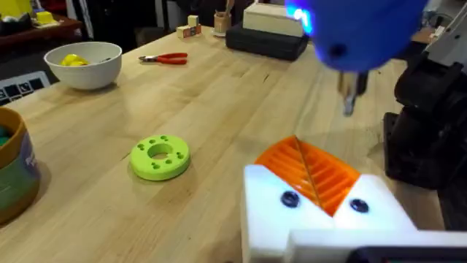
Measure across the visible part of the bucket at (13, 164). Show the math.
Physical size ≈ 12.2 cm
Edges: (20, 115), (20, 213)
Size in the image = 213 - 115 = 98 px
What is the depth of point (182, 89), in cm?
61.7
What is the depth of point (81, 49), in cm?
62.5
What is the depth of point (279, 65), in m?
0.758
